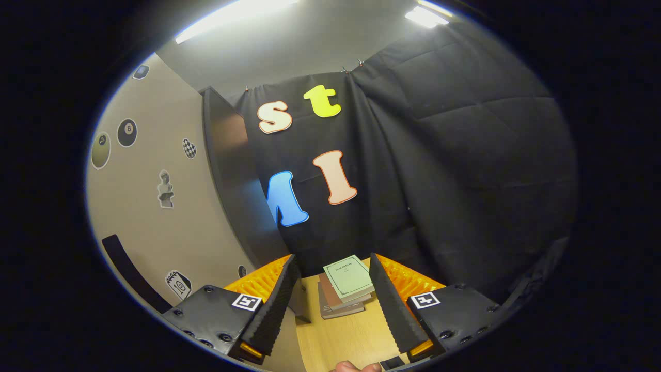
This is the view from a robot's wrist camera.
Tell me how far it is between the surface at <277, 281> and the surface at <300, 127>.
=> roughly 83.4 cm
Of the surface at <349, 224> and the surface at <364, 304>, which sits deeper in the scene?
=> the surface at <349, 224>
How far back from the lens is the surface at <228, 95>?
=> roughly 64.0 cm
